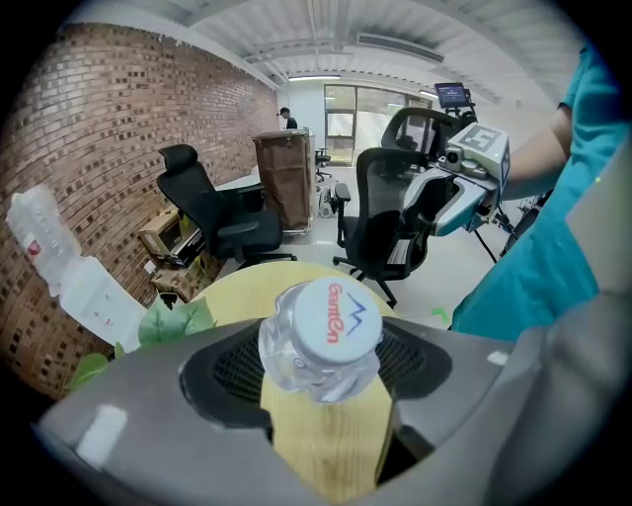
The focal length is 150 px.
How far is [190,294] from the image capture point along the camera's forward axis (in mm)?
1008

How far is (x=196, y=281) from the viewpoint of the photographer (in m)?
1.076

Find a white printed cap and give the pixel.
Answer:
(331,321)

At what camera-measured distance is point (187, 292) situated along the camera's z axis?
3.213 feet
